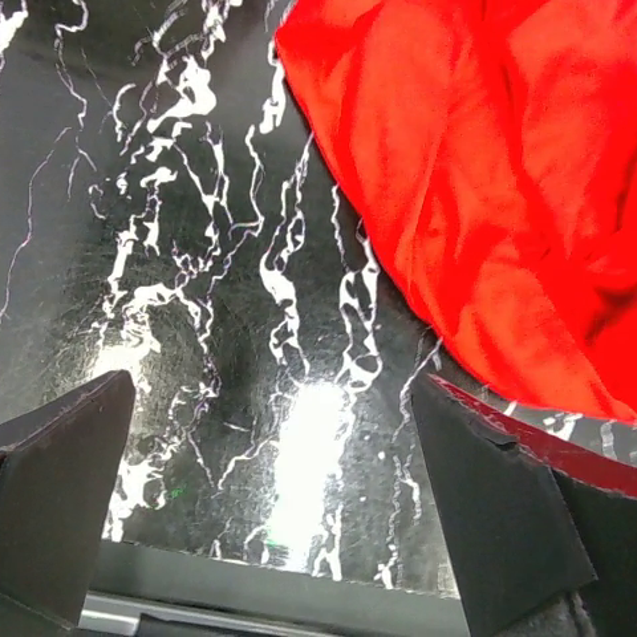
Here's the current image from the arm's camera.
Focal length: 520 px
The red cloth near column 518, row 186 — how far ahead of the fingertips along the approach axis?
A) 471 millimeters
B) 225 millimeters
B
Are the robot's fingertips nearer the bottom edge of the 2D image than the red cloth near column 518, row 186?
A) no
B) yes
B
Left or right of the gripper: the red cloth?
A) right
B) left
A
